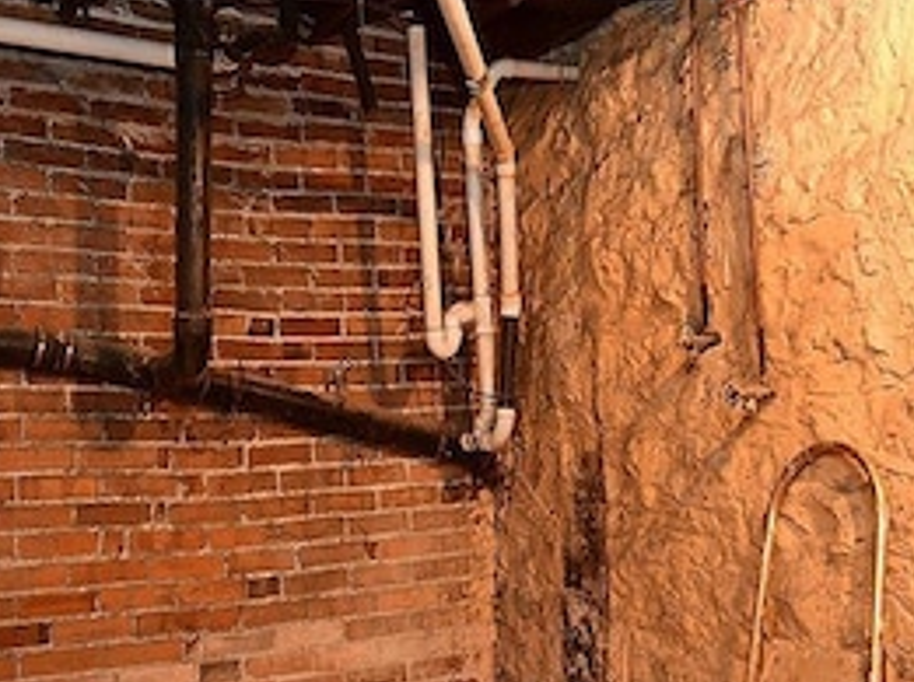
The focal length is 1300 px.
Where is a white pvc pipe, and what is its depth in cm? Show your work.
Location: (485, 302)
Opposite edges: (474, 99), (492, 449)
Size in the image = √((492 − 474)² + (449 − 99)²) = 350 px
Actual size ≈ 81.0 cm
Distance from the camera = focal length × actual size ÷ size in the image = 1300 × 81.0 ÷ 350 = 300.9 cm
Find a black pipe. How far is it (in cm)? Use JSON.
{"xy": [145, 375], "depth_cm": 280.3}
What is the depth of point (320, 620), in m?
3.042
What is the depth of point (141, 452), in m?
2.868
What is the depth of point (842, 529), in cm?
230.1
